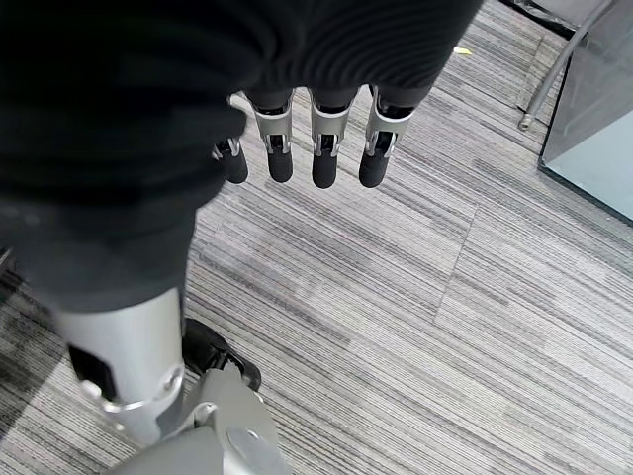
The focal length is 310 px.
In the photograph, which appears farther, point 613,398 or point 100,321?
point 613,398

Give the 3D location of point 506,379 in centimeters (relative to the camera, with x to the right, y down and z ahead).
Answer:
(36.6, 22.7, 55.7)

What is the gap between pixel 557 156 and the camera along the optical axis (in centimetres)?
64.1

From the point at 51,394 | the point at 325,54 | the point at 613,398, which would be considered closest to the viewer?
the point at 325,54

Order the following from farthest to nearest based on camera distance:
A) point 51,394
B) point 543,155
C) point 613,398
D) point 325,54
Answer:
point 543,155, point 613,398, point 51,394, point 325,54

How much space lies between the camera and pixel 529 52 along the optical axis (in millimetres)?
791

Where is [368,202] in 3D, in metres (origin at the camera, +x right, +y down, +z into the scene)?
(0.135, -0.102, 0.631)

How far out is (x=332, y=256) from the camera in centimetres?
59.0

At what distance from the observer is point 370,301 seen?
1.875 ft

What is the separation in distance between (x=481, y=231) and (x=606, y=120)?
273mm

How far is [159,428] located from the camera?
111mm

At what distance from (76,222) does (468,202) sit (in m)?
0.714

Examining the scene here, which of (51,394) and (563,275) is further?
(563,275)

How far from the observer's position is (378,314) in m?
0.567

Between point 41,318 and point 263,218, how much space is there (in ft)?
1.332

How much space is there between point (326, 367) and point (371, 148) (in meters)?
0.455

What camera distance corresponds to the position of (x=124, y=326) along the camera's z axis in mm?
77

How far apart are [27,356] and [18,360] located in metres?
0.014

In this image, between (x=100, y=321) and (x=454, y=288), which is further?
(x=454, y=288)

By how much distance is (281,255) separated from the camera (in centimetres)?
58.1

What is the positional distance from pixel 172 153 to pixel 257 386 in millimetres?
498

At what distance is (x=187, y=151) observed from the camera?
66mm

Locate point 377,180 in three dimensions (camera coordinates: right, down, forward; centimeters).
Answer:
(4.2, -4.0, 17.4)
